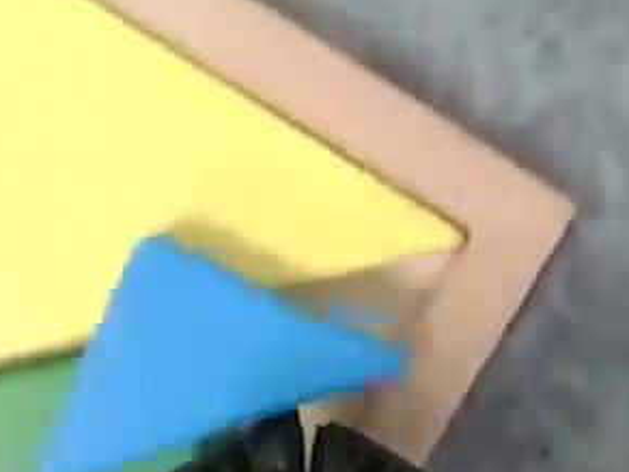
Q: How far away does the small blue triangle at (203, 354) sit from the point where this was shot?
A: about 11.6 cm
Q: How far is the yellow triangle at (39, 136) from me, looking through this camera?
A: about 11.9 cm
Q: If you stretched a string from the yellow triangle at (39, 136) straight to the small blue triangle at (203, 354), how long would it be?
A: about 3.2 cm
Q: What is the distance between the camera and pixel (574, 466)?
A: about 12.9 cm
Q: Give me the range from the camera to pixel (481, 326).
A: about 12.1 cm
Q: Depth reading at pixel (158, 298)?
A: about 11.6 cm
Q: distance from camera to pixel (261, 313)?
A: about 11.6 cm
